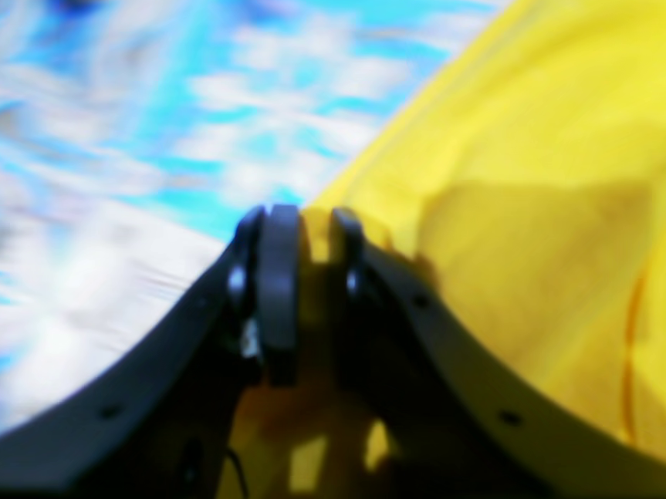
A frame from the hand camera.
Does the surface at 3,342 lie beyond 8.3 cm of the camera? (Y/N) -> Y
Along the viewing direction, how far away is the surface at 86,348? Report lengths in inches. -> Depth: 5.0 in.
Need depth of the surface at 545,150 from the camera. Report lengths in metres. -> 0.117 m or so.
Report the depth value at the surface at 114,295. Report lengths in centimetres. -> Estimated at 12.7 cm.
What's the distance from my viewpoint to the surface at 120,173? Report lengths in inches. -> Depth: 5.1 in.
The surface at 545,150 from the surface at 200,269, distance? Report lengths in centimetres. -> It comes to 10.2 cm.
